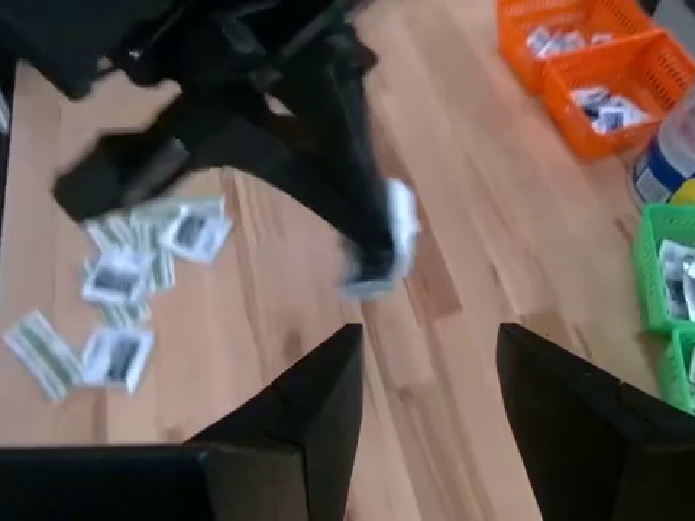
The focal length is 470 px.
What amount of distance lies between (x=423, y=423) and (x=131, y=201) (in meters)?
0.278

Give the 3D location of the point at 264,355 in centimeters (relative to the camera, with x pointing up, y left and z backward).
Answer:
(-8.1, 7.0, -40.8)

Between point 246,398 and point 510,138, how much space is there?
1.226ft

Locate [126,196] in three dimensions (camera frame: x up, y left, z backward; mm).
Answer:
(24, 82, -182)

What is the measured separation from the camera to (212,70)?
0.500ft

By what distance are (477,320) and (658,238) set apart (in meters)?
0.190

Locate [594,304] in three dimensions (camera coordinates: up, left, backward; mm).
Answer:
(-40, -224, -406)

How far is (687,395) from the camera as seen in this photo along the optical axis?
0.311m

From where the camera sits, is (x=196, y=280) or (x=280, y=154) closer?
(x=280, y=154)

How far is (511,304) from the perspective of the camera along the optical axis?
41.2 cm

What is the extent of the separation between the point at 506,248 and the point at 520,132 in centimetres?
15.0

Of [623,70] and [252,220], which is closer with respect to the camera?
[252,220]

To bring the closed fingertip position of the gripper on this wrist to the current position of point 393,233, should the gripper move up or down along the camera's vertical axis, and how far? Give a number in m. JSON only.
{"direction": "up", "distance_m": 0.028}

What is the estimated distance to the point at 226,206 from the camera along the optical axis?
482 millimetres

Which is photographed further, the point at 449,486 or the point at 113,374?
the point at 113,374

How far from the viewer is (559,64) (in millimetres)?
479

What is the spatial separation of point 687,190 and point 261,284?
0.390m

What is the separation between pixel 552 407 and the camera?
7.4 centimetres

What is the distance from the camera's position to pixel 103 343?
42.1 centimetres

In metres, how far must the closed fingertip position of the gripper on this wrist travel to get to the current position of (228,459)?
0.075

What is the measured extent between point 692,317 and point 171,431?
0.431m

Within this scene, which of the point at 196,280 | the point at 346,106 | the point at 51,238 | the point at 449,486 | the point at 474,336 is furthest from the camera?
the point at 51,238

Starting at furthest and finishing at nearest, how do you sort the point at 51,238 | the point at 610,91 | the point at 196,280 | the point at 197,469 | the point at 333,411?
the point at 610,91, the point at 51,238, the point at 196,280, the point at 333,411, the point at 197,469

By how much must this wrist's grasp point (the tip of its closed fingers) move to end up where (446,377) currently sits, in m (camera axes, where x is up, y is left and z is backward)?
(-0.079, -0.062, -0.279)

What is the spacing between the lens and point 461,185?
0.475 metres

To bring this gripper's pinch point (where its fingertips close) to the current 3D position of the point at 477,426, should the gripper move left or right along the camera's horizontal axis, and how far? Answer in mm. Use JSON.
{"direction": "right", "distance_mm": 83}

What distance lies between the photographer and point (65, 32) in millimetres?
118
